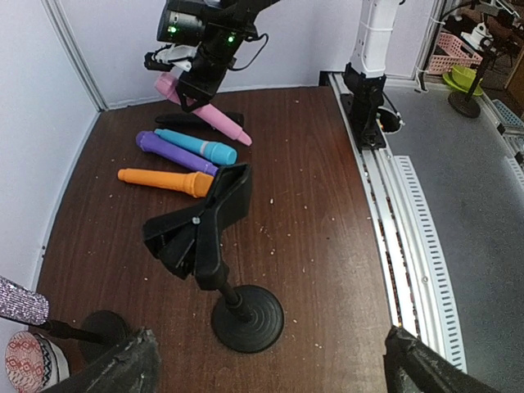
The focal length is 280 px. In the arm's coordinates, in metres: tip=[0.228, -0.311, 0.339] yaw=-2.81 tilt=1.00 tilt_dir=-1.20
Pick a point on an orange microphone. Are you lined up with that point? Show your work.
Orange microphone: at (195, 184)
Going straight down, the gripper lands at: (286, 359)
Error right in the picture ≈ -0.161 m
Error up in the picture ≈ 0.295 m
Picture right, in the arm's axes = (cos(yaw), sin(yaw)) = (cos(-2.81), sin(-2.81)) = (-0.946, -0.326)
Picture up, in the arm's axes = (-sin(yaw), cos(yaw)) = (0.326, -0.946)
Move = error right · picture right + error up · picture up = -0.161 · (-0.946, -0.326) + 0.295 · (0.326, -0.946) = (0.248, -0.227) m
Goal = tip + move = (0.228, -0.311) + (0.248, -0.227) = (0.476, -0.538) m
Distance to move = √(0.248² + (-0.227)²) = 0.336 m
Lined up (within 0.02 m)? 0.336 ≥ 0.02, so no
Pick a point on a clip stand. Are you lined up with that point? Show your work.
Clip stand: at (182, 237)
Going straight down, the gripper lands at: (286, 359)
Error right in the picture ≈ -0.048 m
Error up in the picture ≈ 0.056 m
Picture right, in the arm's axes = (cos(yaw), sin(yaw)) = (cos(-2.81), sin(-2.81)) = (-0.946, -0.326)
Picture up, in the arm's axes = (-sin(yaw), cos(yaw)) = (0.326, -0.946)
Move = error right · picture right + error up · picture up = -0.048 · (-0.946, -0.326) + 0.056 · (0.326, -0.946) = (0.064, -0.037) m
Goal = tip + move = (0.228, -0.311) + (0.064, -0.037) = (0.292, -0.348) m
Distance to move = √(0.064² + (-0.037)²) = 0.074 m
Lined up (within 0.02 m)? 0.074 ≥ 0.02, so no
